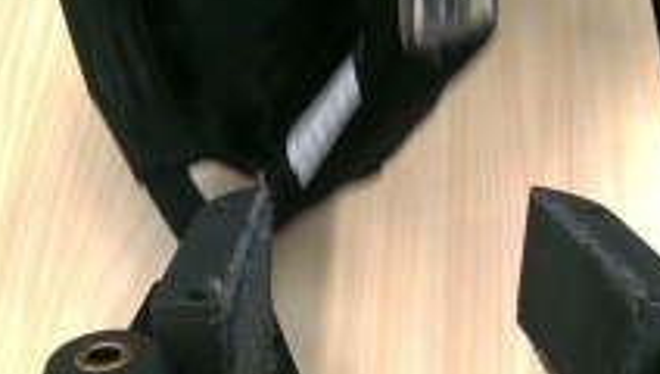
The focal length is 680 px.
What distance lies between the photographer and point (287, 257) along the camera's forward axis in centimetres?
31.3

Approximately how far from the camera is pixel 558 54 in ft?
1.155

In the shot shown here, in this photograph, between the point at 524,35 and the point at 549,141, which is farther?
the point at 524,35

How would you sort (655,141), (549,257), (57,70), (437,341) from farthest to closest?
(57,70) → (655,141) → (437,341) → (549,257)

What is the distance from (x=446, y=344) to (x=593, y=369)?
20.6 centimetres

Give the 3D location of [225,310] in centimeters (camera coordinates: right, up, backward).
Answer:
(-1.1, -1.3, -7.4)

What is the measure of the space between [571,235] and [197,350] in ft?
0.161

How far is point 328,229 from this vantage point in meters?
0.317

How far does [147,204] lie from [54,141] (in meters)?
0.075

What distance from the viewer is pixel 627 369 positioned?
0.241 feet

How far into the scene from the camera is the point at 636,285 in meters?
0.074

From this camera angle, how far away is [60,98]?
1.274 ft

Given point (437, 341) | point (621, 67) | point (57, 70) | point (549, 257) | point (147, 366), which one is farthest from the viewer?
point (57, 70)

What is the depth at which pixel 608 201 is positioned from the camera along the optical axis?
30.5 cm

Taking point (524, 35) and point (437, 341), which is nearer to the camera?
point (437, 341)

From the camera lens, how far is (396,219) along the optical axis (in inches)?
12.38

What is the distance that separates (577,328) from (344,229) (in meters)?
0.232

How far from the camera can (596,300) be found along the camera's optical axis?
80mm

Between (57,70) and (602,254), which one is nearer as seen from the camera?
(602,254)

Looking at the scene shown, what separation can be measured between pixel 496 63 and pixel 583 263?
28.6 centimetres

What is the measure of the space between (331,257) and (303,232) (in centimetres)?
1.9

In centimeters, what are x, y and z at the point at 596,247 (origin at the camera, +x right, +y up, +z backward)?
(3.3, -0.7, -8.2)

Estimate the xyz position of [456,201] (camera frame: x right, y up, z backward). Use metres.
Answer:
(0.059, -0.007, -0.315)
